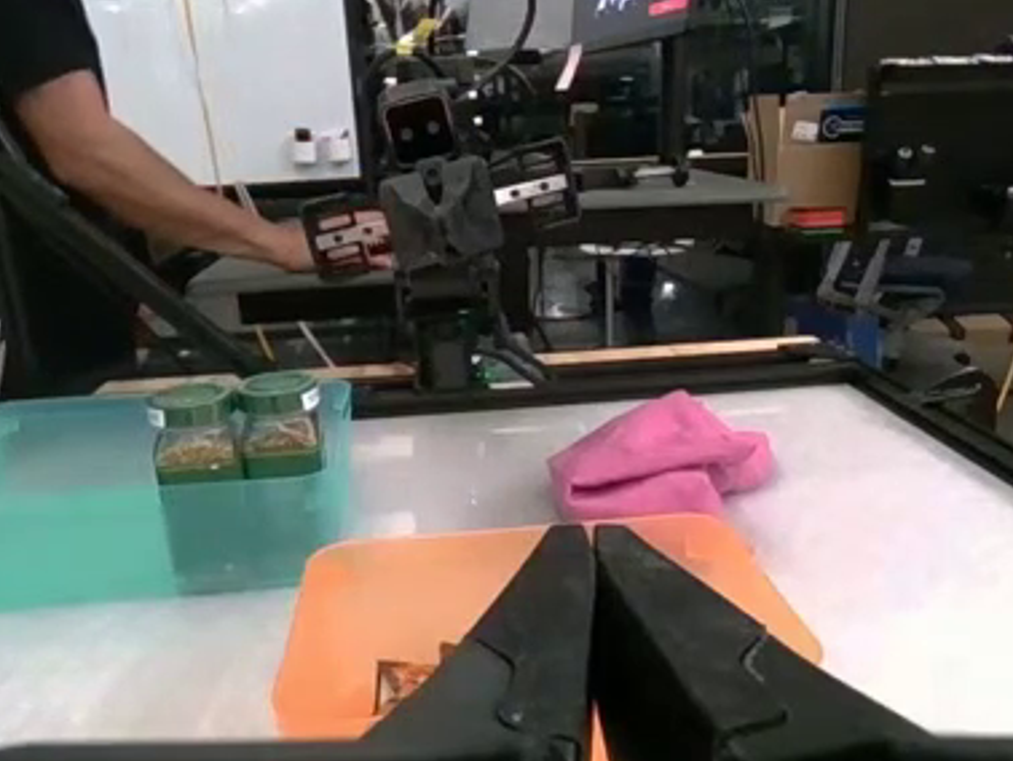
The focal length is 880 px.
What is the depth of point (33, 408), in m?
0.627
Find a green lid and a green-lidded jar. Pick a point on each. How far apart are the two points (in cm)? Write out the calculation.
Green lid: pixel (196, 405), depth ≈ 46.0 cm
Green-lidded jar: pixel (280, 395), depth ≈ 47.5 cm
Offset across the image ≈ 4.0 cm
Depth offset = 47.5 - 46.0 = 1.5 cm
Straight-line distance = √(offset across the image² + depth offset²) = √(4.0² + 1.5²) = 4.3 cm
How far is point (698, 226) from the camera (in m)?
1.114
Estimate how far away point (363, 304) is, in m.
1.111
